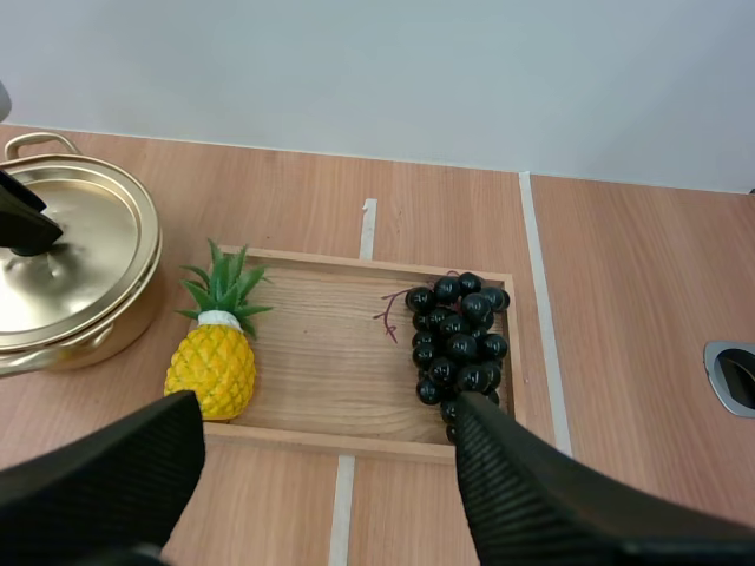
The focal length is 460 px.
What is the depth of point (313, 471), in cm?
33.2
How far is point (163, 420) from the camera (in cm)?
9.9
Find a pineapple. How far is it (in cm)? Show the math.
Pixel: (214, 360)
Endpoints: (206, 419), (230, 256)
Span in the image = √((230 − 206)² + (419 − 256)²) = 165 px
Physical span ≈ 11.7 cm
Distance from the camera = focal length × physical span / span in the image = 460 × 11.7 / 165 = 32.6 cm
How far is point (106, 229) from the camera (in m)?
0.343
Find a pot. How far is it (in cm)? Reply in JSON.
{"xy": [79, 271], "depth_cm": 32.0}
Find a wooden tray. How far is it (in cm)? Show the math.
Pixel: (336, 382)
Endpoints: (328, 451), (348, 259)
Span in the image = √((348 − 328)² + (451 − 259)²) = 193 px
Physical span ≈ 15.9 cm
Distance from the camera = focal length × physical span / span in the image = 460 × 15.9 / 193 = 37.9 cm
